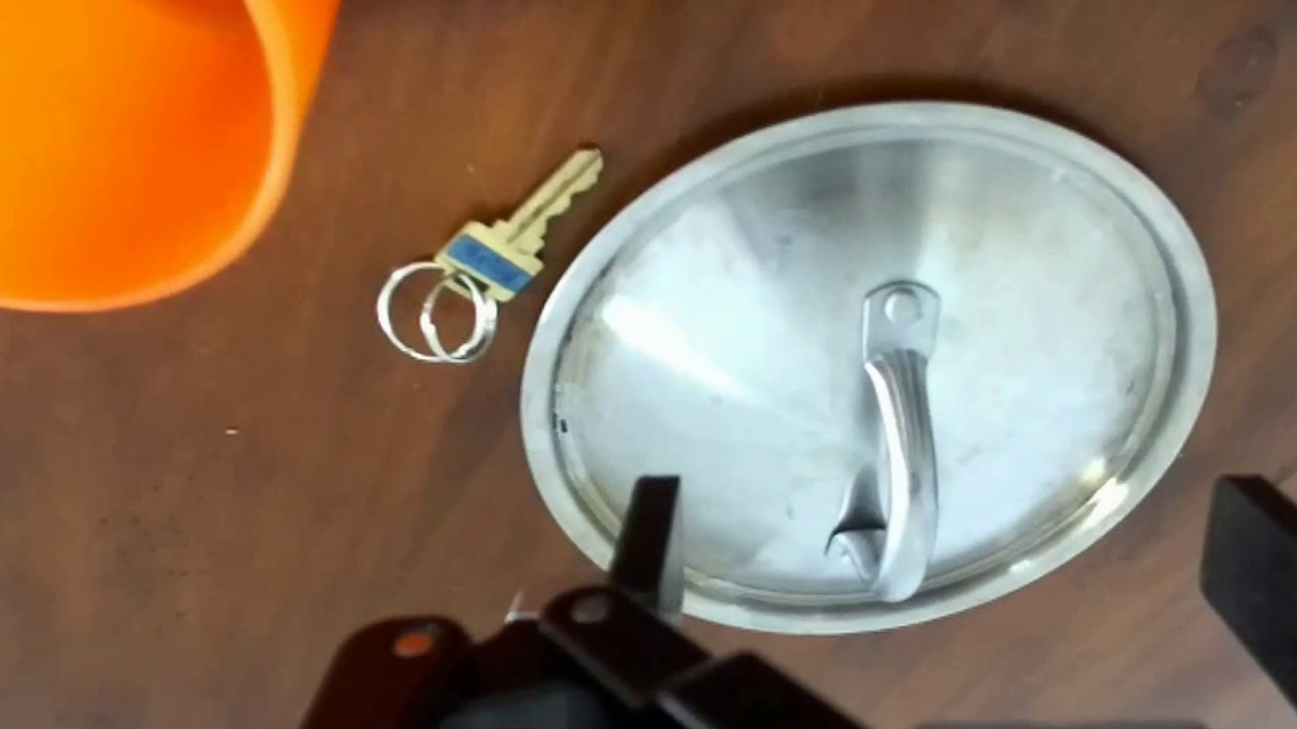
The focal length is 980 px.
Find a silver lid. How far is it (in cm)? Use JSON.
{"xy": [746, 362], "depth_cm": 26.1}
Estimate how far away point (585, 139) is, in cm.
21.8
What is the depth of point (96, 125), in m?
0.161
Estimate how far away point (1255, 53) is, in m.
0.221
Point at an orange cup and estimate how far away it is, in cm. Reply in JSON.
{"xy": [107, 111], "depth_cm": 16.4}
